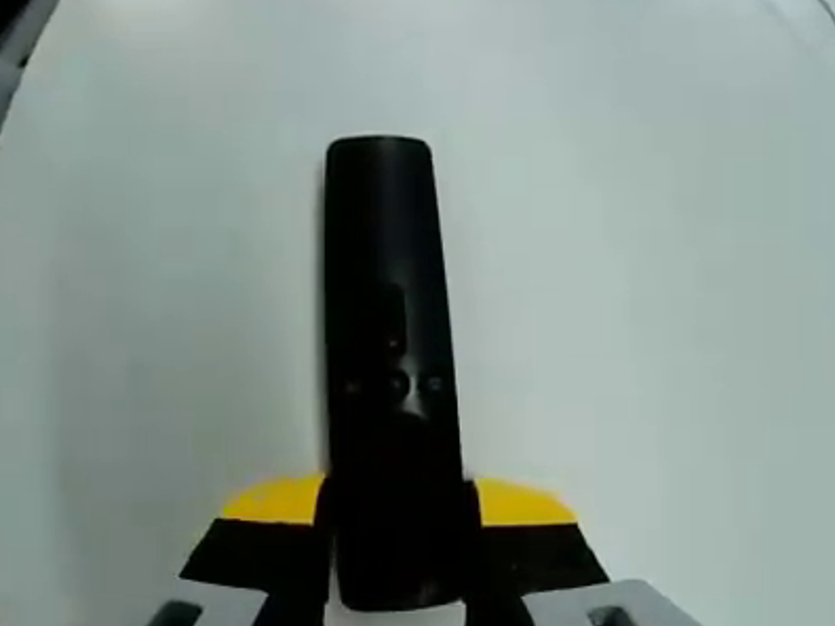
From this vantage point, how far off is the black remote in cm? Number only. 10.5
Does the black remote measure less than 5 cm from side to side? (yes/no) Yes
